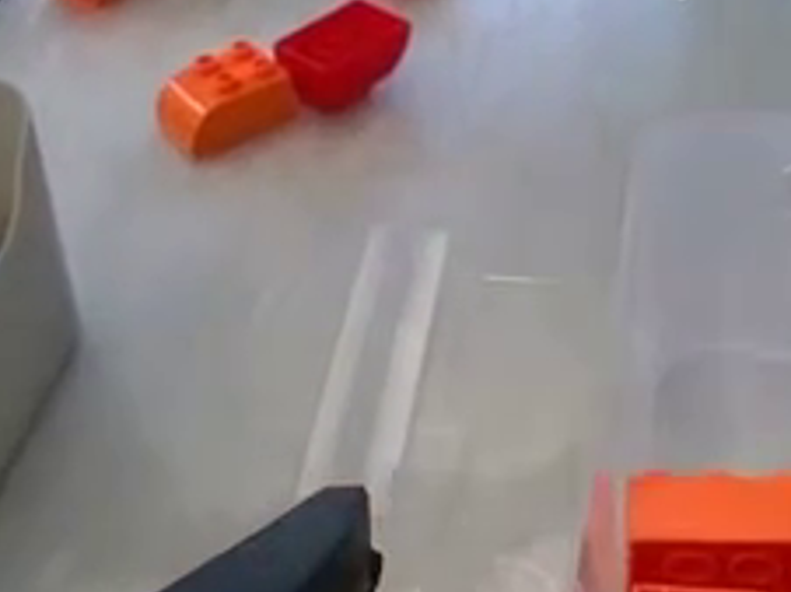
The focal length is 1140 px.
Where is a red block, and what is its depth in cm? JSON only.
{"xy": [341, 50], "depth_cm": 45.2}
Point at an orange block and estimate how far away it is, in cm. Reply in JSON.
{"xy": [232, 99], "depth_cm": 43.5}
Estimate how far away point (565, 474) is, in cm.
33.0
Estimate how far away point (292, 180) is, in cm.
43.0
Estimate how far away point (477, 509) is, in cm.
32.2
